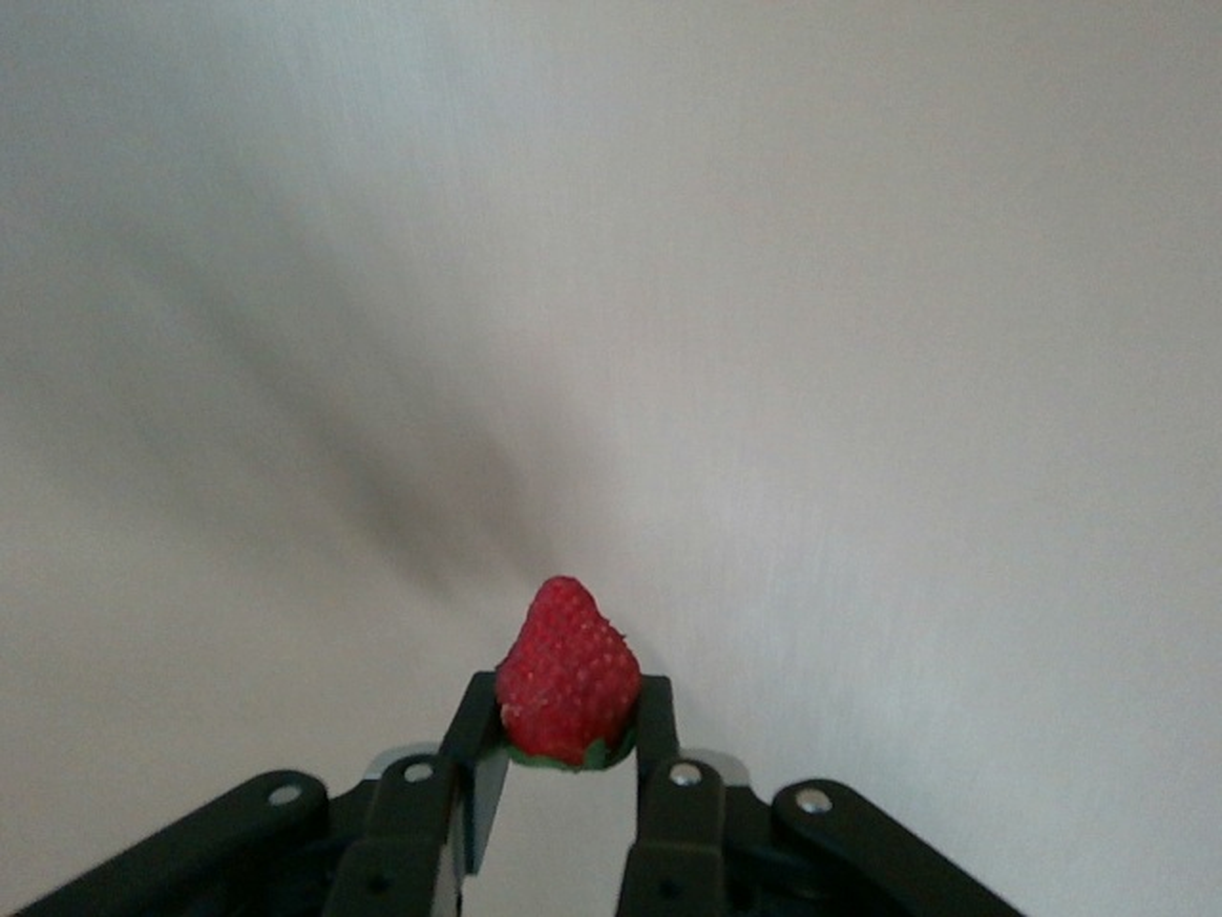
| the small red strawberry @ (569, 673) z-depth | 14.0 cm |
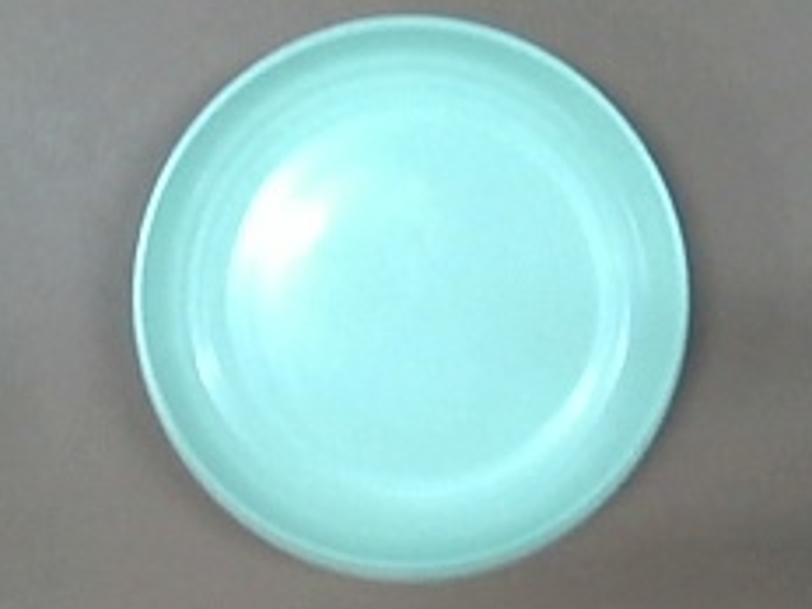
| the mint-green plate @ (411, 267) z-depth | 50.5 cm |
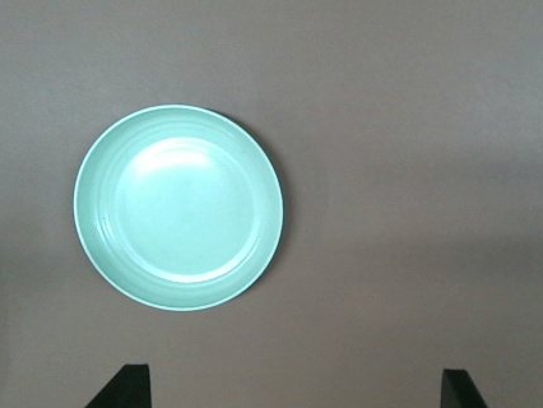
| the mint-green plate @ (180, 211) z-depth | 49.1 cm |
